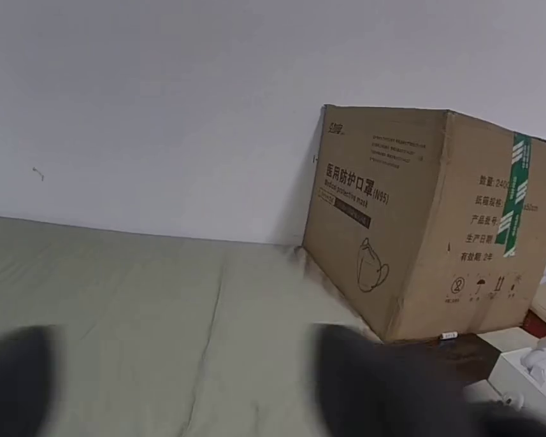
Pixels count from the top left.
Which is nearer to the camera, would you say: the surface at x=146, y=341 or the surface at x=227, y=284? -> the surface at x=146, y=341
depth check: the surface at x=290, y=183 beyond the surface at x=25, y=153? -> yes
Does the surface at x=249, y=320 fall at a range of less than 10 in from the camera? -> no
Between the surface at x=290, y=183 and the surface at x=146, y=341, how far is it? (Unit: inches) -> 30.2 in
Depth reading at the surface at x=450, y=136? (Unit: inches) -> 25.5 in
distance camera the surface at x=69, y=116
(Unit: inches) -> 37.6 in
